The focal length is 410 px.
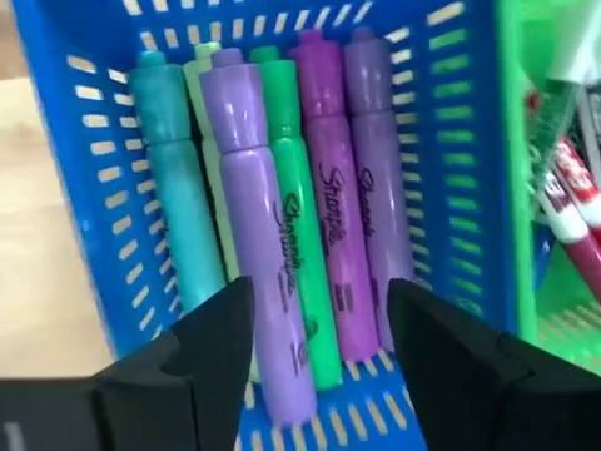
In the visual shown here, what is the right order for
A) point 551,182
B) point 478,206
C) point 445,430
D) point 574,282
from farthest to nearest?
1. point 574,282
2. point 551,182
3. point 478,206
4. point 445,430

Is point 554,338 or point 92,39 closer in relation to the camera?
point 92,39

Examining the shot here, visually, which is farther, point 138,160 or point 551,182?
point 551,182

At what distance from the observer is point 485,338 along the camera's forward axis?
0.073 m

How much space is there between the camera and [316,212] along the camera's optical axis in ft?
0.479

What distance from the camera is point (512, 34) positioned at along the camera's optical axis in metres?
0.103

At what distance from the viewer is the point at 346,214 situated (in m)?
0.146

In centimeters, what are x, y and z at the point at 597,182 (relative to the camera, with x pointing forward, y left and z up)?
(15.9, -11.6, 1.7)

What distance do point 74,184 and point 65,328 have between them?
9.0 cm

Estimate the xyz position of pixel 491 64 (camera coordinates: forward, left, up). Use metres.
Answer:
(0.108, -0.051, 0.043)

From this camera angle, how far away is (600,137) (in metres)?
0.155

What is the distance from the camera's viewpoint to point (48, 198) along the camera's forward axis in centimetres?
14.4

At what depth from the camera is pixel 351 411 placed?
0.481 feet

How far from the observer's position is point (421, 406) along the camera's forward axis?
3.45 inches

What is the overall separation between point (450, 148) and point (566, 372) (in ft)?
0.279

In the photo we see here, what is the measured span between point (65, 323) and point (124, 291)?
0.071 m

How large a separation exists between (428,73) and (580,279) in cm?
12.4
